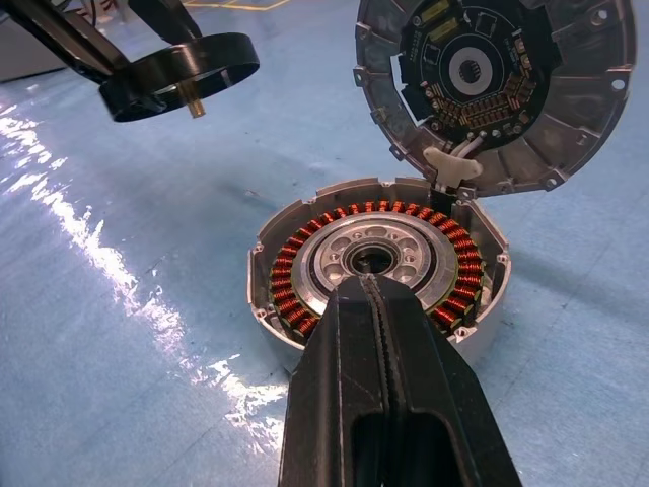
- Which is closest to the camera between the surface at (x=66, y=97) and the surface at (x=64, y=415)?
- The surface at (x=64, y=415)
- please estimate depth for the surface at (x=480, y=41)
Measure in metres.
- Approx. 0.128 meters
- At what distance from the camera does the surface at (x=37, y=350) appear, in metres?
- Approx. 0.192 meters
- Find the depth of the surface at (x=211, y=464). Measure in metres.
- Approx. 0.138 meters
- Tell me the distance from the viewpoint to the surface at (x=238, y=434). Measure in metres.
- Approx. 0.143 meters
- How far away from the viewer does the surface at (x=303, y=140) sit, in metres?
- Approx. 0.288 meters
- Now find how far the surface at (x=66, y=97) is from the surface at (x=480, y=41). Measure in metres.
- Approx. 0.530 meters
